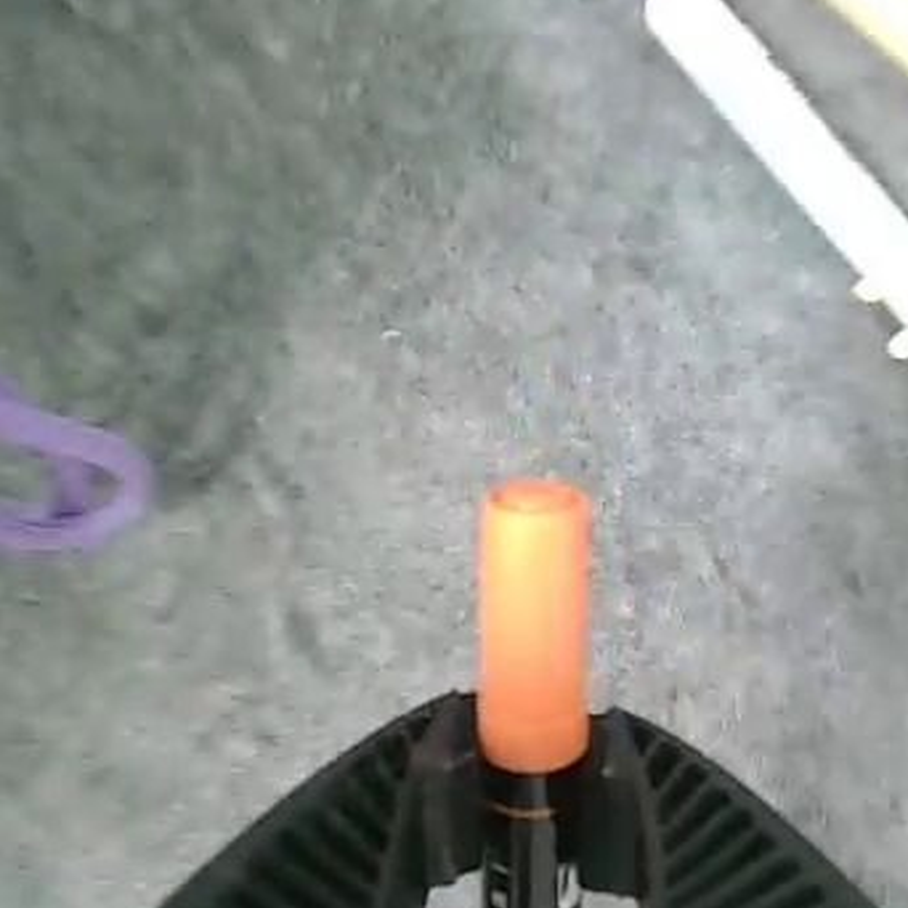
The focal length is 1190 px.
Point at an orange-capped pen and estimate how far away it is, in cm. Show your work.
Pixel: (532, 611)
Opposite edges: (533, 479), (533, 773)
Size in pixels = 773 - 479 = 294 px
Actual size ≈ 3.1 cm
Depth = focal length × actual size / size in pixels = 1190 × 3.1 / 294 = 12.5 cm
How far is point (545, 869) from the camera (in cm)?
12.6
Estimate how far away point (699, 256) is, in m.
0.221
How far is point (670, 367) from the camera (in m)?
0.224
